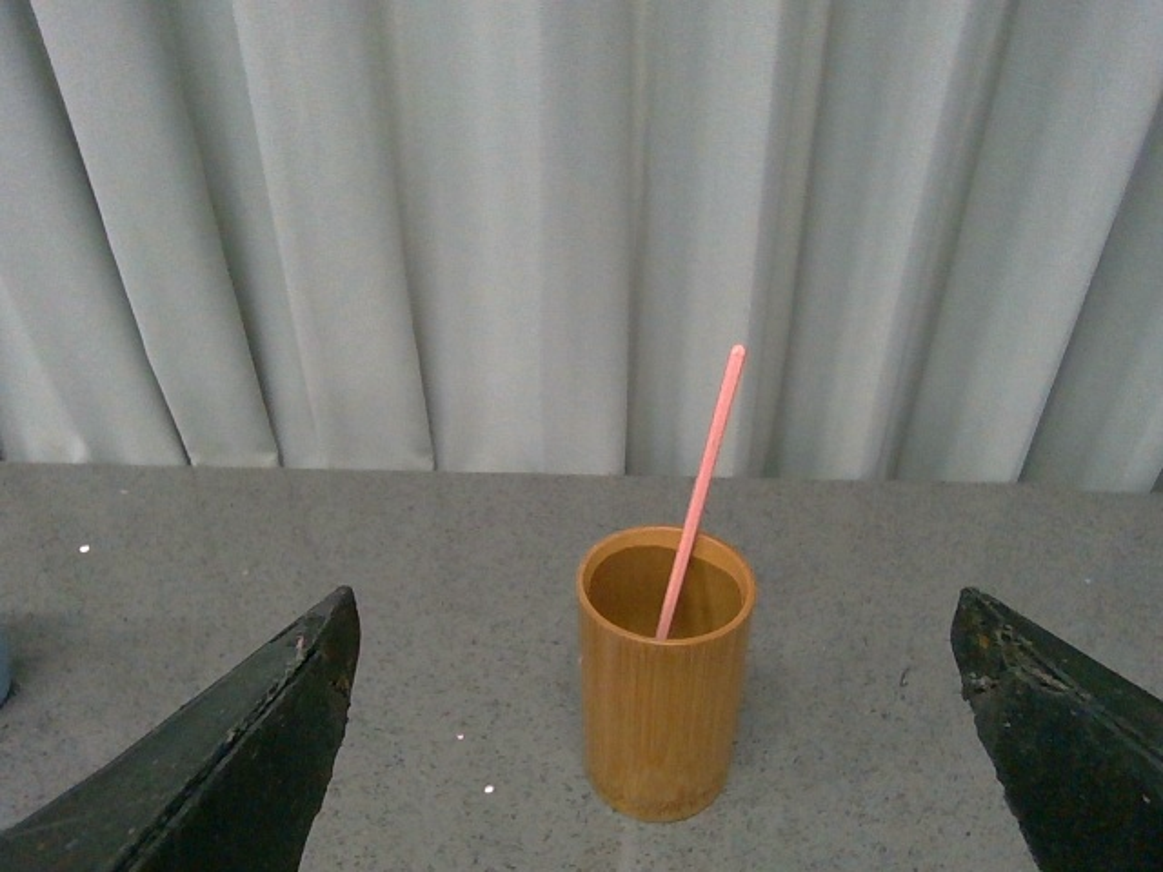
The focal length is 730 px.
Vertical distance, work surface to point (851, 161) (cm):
26.0
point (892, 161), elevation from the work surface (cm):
26.4
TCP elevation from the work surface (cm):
28.6
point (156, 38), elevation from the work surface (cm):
34.2
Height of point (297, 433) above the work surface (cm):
3.1
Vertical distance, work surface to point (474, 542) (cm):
0.0
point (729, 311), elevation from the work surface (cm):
15.0
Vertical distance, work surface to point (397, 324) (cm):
14.0
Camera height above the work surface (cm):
35.7
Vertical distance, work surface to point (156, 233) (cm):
21.7
